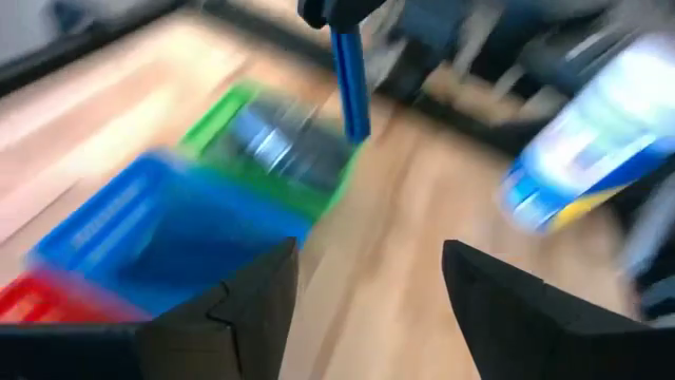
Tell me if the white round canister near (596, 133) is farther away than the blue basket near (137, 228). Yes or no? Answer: Yes.
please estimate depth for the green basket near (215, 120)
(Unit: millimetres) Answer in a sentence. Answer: The camera sees the green basket near (215, 120) at a depth of 352 mm.
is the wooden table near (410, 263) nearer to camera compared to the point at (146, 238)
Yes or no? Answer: No.
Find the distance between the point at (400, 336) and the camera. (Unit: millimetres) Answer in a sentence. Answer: The camera sees the point at (400, 336) at a depth of 319 mm.
